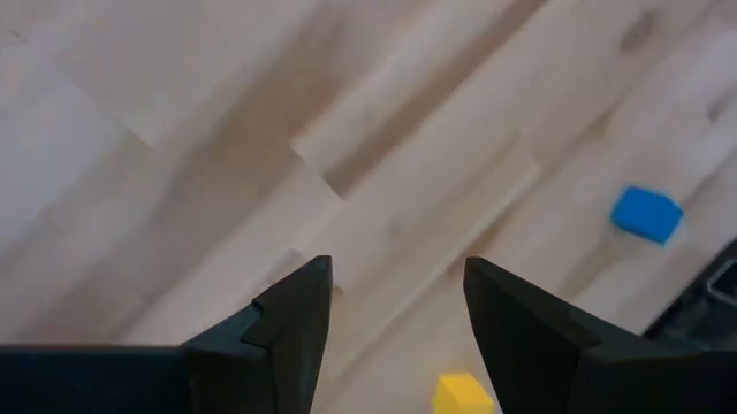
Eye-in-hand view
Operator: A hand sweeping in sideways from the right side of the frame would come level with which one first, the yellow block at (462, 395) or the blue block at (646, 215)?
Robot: The blue block
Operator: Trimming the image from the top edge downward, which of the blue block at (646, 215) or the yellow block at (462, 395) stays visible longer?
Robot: The yellow block
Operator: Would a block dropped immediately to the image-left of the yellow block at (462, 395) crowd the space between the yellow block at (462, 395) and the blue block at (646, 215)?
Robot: No
